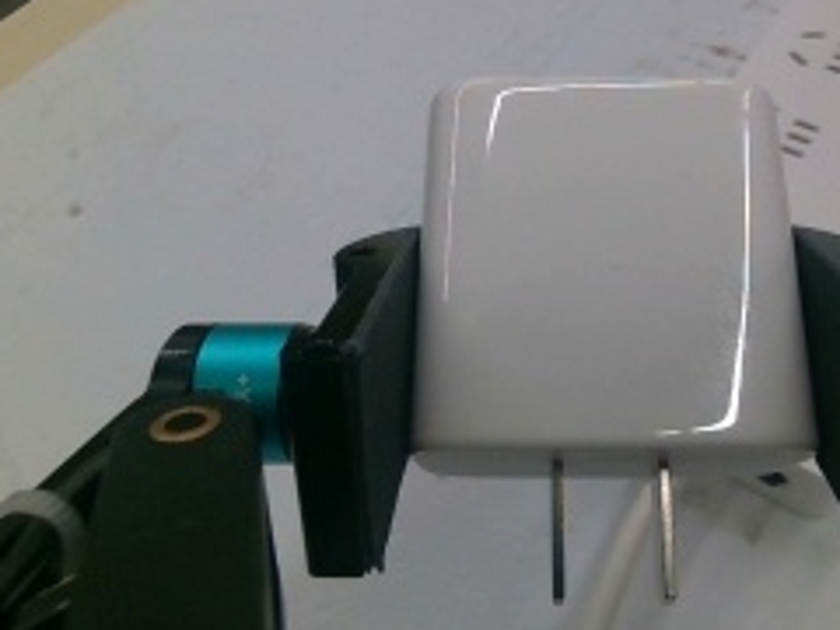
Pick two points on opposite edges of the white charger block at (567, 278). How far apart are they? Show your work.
Real size ≈ 4.3 cm
Edges: (421, 278), (796, 278)
Size in the image = 796 - 421 = 375 px
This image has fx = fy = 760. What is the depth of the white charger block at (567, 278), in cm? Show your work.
Depth = focal length · real size / size in the image = 760 · 4.3 / 375 = 8.7 cm
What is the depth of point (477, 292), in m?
0.086
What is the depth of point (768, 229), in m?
0.090
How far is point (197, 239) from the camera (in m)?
0.284
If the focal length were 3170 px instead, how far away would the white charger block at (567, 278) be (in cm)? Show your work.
Depth = focal length · real size / size in the image = 3170 · 4.3 / 375 = 36.3 cm
